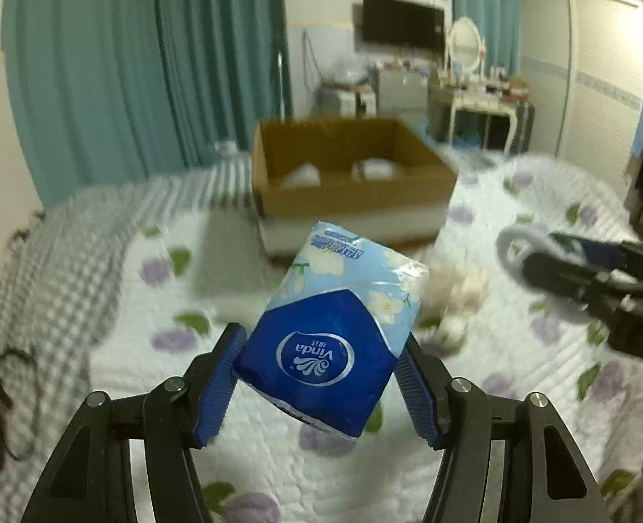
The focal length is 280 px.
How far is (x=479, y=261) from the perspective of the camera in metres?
0.33

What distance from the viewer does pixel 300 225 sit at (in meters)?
0.26

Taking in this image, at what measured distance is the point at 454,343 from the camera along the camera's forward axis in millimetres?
216

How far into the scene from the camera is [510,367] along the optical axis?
21.7 cm

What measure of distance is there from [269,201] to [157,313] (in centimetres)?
18.0

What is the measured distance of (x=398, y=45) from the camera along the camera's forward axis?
1.60 meters

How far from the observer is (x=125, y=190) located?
496 mm

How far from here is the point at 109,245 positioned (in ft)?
1.05

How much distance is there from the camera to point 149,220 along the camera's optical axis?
0.38 metres

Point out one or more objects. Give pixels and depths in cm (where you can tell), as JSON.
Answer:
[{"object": "grey checked blanket", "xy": [38, 270]}, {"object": "blue tissue pack", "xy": [342, 330], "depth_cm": 10.1}]

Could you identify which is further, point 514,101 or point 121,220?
point 514,101

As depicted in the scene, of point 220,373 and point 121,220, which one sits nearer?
point 220,373

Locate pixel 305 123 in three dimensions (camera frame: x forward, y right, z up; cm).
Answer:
(36.1, -2.1, 19.1)

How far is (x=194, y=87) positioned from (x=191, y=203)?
1.75m

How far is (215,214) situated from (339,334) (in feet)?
1.10

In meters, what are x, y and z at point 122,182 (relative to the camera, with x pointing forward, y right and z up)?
(0.977, -0.864, 0.340)

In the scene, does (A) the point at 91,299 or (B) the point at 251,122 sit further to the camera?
(B) the point at 251,122

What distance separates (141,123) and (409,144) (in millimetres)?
1447
